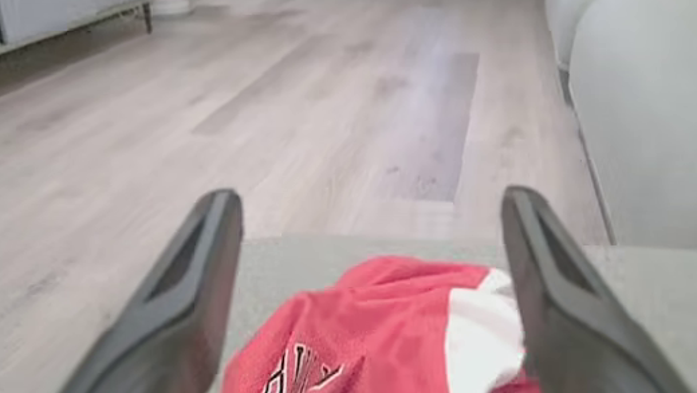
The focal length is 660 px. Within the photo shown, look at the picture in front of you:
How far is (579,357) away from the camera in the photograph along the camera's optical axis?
0.079 meters

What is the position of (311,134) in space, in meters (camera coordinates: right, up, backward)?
(-0.093, 0.158, -1.664)

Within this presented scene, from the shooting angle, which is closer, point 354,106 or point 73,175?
point 73,175

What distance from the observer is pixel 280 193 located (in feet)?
4.498

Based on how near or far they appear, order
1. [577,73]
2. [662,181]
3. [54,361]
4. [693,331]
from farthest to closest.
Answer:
[577,73], [54,361], [662,181], [693,331]

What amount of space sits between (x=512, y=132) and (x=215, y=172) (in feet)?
2.378

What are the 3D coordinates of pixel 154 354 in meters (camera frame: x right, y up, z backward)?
(-0.022, -0.018, -0.078)

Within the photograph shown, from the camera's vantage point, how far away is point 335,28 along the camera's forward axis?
9.116 ft

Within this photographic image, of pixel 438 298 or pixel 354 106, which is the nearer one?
pixel 438 298

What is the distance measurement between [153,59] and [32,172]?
999mm

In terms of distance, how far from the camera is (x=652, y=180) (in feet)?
2.486

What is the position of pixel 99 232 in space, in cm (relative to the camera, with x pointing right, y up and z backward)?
(-47.2, -6.7, -126.4)

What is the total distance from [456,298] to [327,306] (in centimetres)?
5.9

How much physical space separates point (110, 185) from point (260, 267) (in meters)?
1.106

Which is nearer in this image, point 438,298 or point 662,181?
point 438,298

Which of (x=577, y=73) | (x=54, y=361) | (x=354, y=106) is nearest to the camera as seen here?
(x=54, y=361)

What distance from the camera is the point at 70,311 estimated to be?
1.041 m

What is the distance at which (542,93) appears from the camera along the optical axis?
6.132 feet

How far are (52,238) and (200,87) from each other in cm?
93.3

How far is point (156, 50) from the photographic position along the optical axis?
259.1cm

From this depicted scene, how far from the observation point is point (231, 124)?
1.766 metres

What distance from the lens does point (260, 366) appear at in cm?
26.4

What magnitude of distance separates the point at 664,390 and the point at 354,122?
1.686 meters
